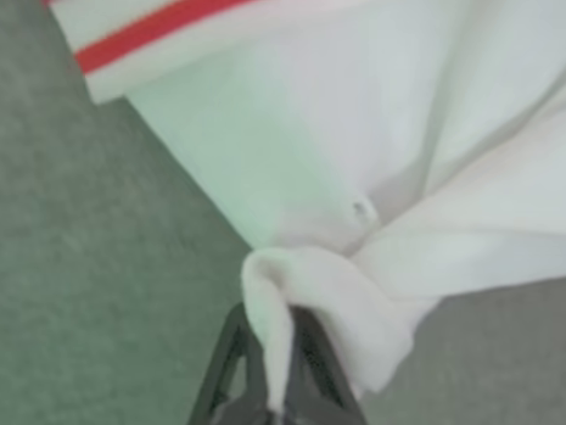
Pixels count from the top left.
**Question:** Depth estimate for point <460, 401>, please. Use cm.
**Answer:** It's about 12.0 centimetres away.

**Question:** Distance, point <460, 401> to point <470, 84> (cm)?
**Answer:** The distance is about 6.2 centimetres.

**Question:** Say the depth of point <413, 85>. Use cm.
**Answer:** Approximately 10.2 centimetres.

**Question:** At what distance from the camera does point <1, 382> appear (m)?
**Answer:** The camera is 0.101 metres from point <1, 382>.

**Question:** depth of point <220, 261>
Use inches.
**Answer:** 4.0 inches or so.

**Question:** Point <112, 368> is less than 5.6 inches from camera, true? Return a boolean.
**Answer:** true

